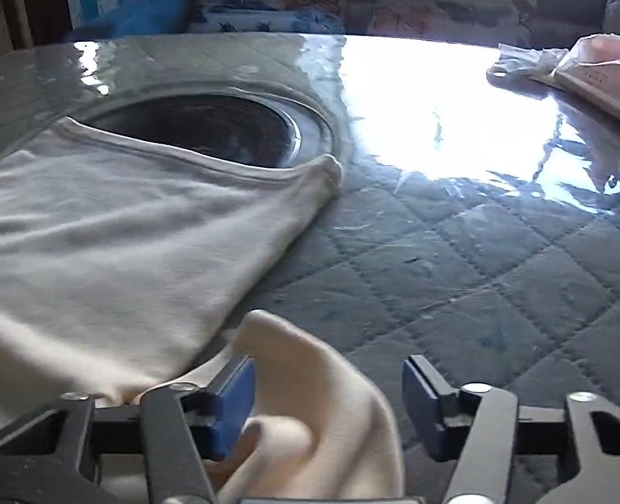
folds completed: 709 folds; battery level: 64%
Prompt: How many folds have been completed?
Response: 709 folds have been completed.

Prompt: Okay, the quilted grey table at (x=557, y=291) versus the spot at (x=445, y=475): which one's closer to the camera?
Response: spot at (x=445, y=475)

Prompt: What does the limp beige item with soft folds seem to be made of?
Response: Soft fabric

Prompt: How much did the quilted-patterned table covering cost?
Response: Can't tell from the photo

Prompt: Could you estimate how far the round dark inset at (x=204, y=128) is from the camera? Measure in centimeters. Leave out the unit.
Response: 39.7

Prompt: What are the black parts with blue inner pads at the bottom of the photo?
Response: Gripper fingers

Prompt: How far apart, point to point, are the quilted grey table at (x=557, y=291) and the round dark inset at (x=204, y=128)? Measure in centimeters. Leave out the unit.
Response: 30.3

